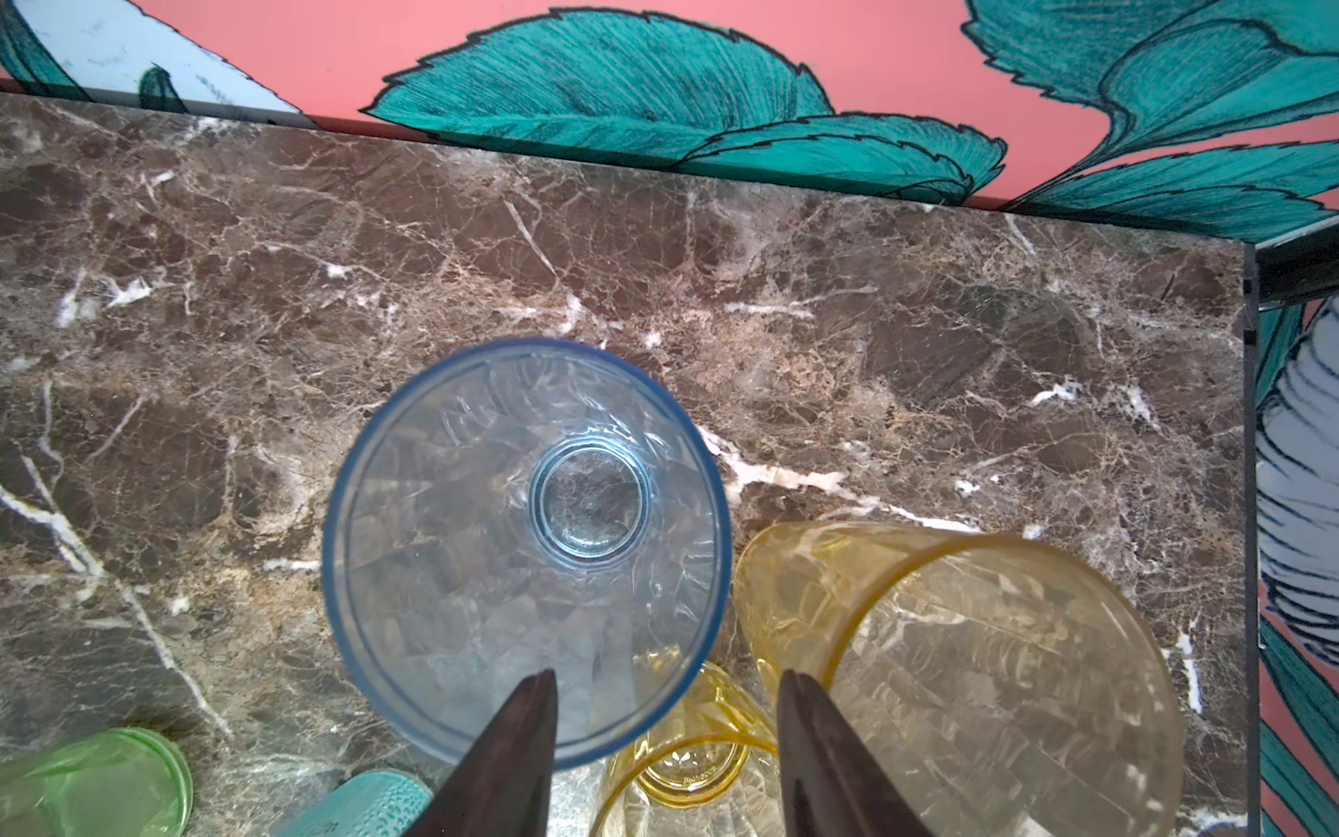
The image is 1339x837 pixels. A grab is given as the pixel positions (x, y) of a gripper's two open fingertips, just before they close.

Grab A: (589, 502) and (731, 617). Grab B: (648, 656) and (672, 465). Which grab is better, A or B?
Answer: A

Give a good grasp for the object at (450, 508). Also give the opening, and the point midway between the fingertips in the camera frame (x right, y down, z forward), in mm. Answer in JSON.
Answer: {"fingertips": [[315, 548], [607, 497]], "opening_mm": 76, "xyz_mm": [-53, 22, 125]}

